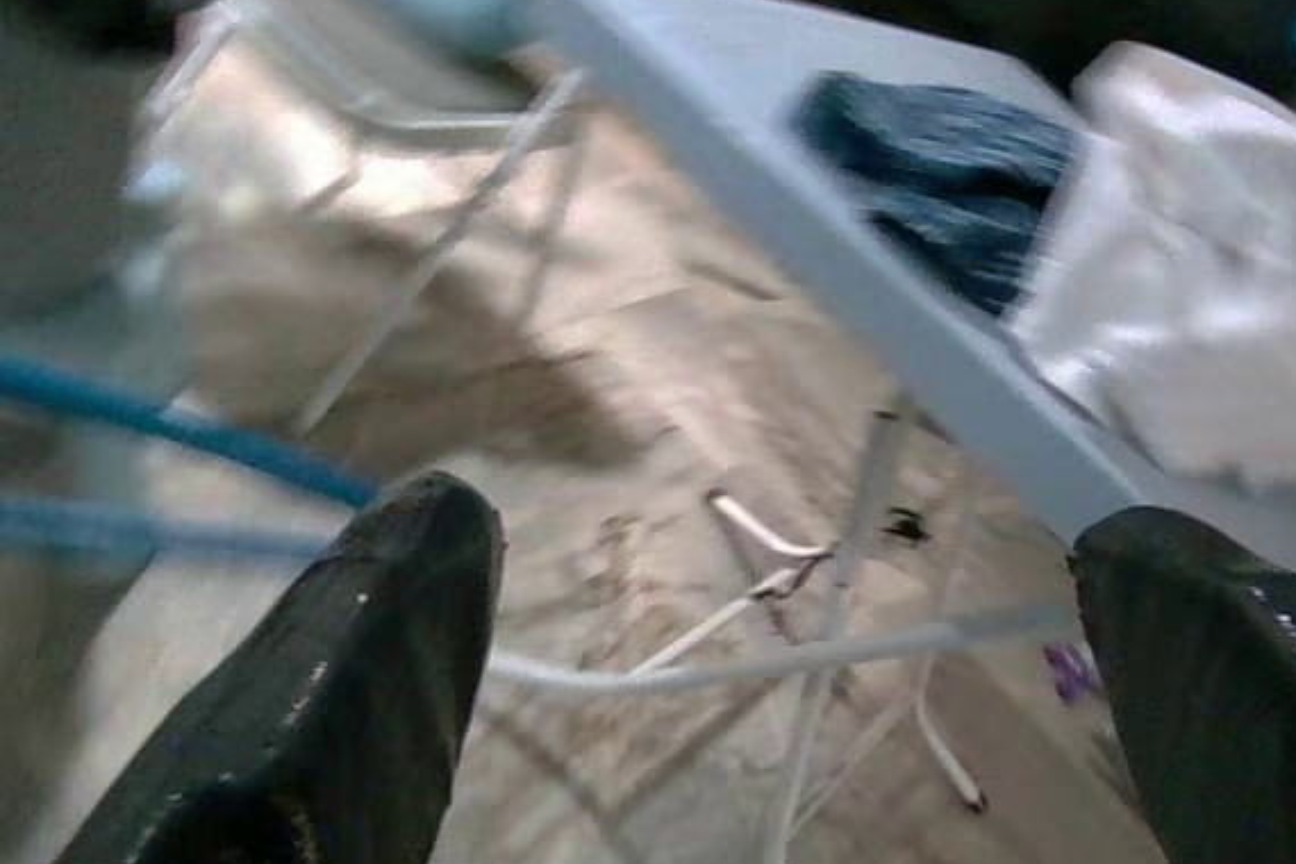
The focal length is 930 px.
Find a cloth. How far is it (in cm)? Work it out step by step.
Location: (951, 167)
Edge pixels: (799, 127), (1038, 223)
Size in the image = √((1038 - 799)² + (223 - 127)²) = 258 px
Real size ≈ 13.9 cm
Distance = focal length × real size / size in the image = 930 × 13.9 / 258 = 50.1 cm
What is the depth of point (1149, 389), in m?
0.425
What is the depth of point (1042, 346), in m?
0.441
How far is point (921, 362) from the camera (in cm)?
45.4
